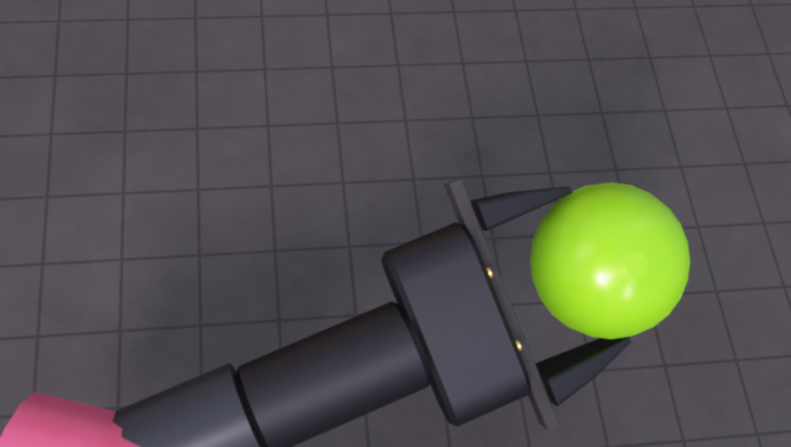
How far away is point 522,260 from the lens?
1.875ft

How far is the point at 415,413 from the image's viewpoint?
52.1cm

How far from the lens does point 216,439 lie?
1.230 feet

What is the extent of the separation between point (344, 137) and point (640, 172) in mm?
193

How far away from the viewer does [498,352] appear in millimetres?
398

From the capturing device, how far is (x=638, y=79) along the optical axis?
64.4cm

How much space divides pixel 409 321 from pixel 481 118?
0.831ft

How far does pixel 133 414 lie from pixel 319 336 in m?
0.082

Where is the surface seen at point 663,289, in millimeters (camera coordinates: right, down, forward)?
(111, 27, 389)

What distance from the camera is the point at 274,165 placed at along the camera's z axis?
58.5 centimetres

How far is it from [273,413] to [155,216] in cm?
22.0

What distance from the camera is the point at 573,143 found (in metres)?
0.614

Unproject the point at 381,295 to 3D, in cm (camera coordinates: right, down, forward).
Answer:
(-0.9, 4.3, 55.2)

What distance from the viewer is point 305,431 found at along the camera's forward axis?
1.271ft

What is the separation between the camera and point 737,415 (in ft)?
1.767

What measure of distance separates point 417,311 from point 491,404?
0.052m

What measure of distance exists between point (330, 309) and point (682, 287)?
21.8cm

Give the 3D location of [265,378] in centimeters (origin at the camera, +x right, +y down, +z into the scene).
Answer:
(-5.3, 6.4, 38.5)
